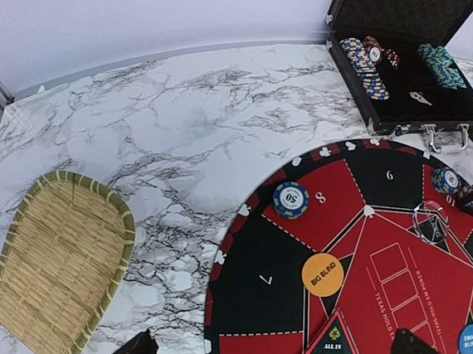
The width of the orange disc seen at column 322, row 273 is 0.049 m.
